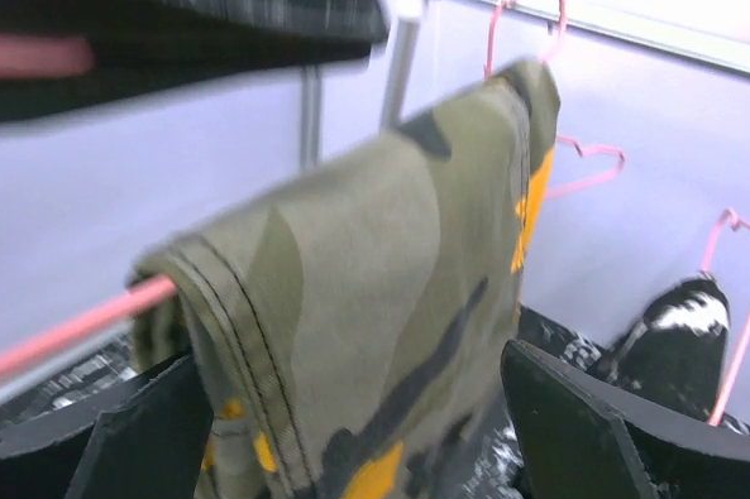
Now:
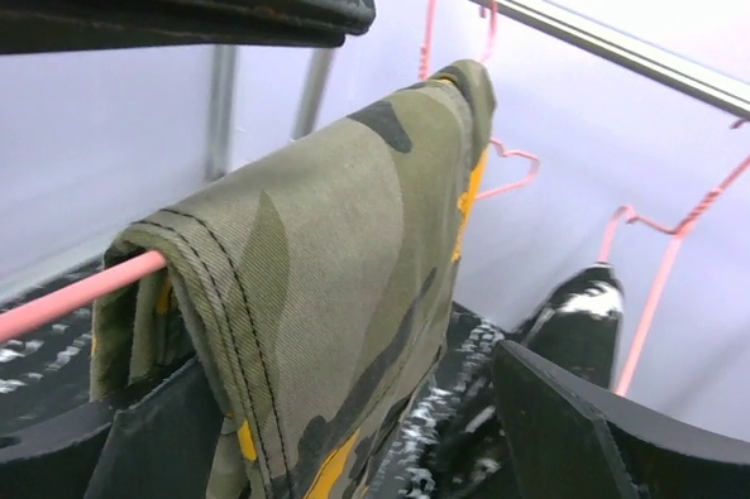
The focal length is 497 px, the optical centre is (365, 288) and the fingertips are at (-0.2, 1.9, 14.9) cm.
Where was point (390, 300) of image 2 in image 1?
[427, 310]
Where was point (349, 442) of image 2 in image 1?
[392, 456]
